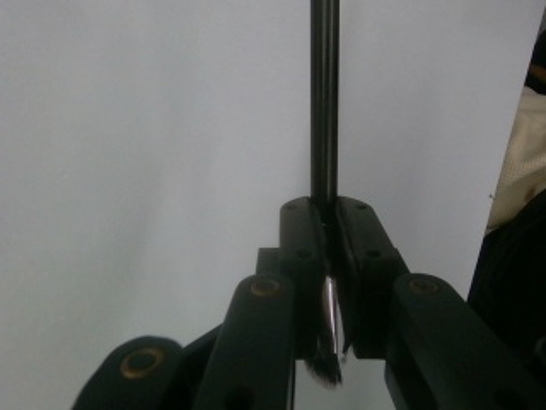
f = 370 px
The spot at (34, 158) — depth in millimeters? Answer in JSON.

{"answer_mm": 182}

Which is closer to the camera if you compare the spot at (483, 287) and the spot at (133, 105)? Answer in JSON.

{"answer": "spot at (133, 105)"}

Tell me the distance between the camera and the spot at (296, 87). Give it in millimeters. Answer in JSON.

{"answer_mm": 201}

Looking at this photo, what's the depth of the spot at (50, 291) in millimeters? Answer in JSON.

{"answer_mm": 177}

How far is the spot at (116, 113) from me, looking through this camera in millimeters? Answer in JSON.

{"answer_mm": 189}

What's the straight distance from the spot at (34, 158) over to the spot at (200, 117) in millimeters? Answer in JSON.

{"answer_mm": 81}

